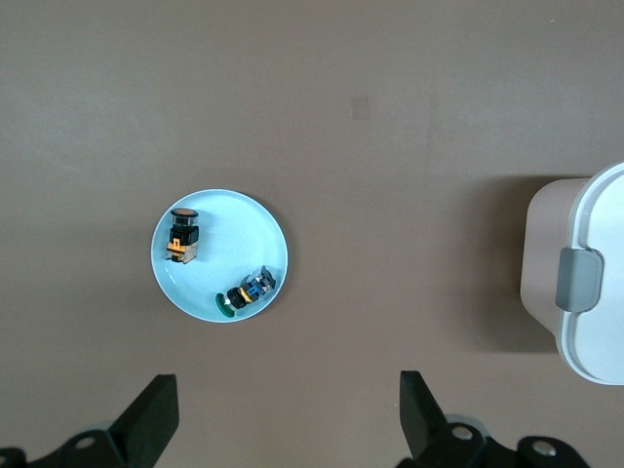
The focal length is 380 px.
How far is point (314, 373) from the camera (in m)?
0.554
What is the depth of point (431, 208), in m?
0.511
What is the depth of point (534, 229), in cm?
47.2
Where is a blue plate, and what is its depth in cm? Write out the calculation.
Location: (263, 219)
Endpoints: (151, 255), (287, 255)
Apparent span = 287 − 151 = 136 px
Real span ≈ 18.3 cm
Depth = focal length × real span / apparent span = 380 × 18.3 / 136 = 51.1 cm
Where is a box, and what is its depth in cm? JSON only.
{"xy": [595, 292], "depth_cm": 37.0}
